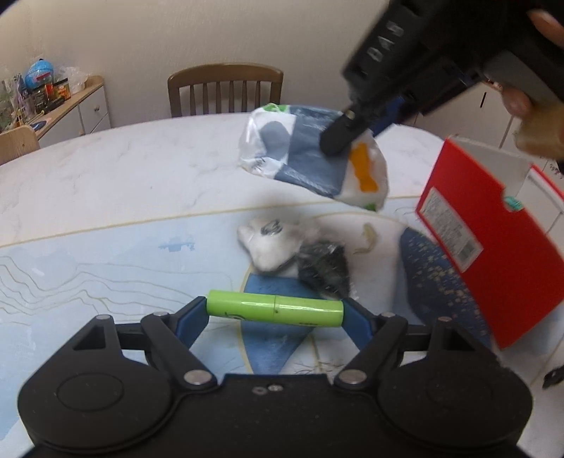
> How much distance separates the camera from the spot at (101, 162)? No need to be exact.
34 centimetres
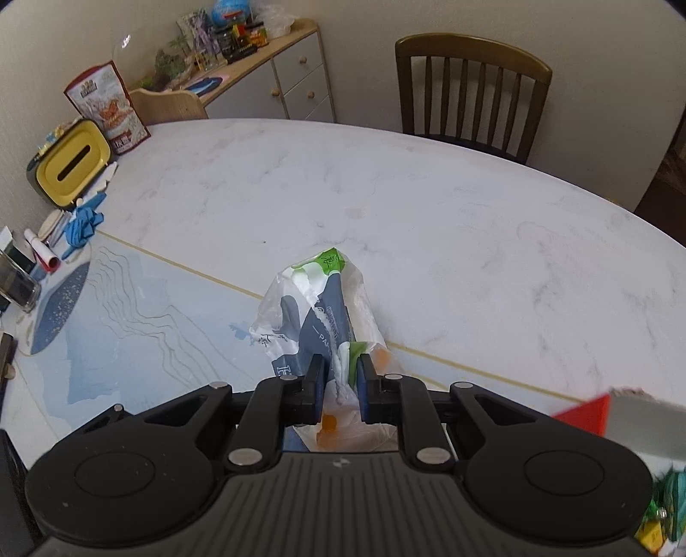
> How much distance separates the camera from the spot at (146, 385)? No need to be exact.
28 centimetres
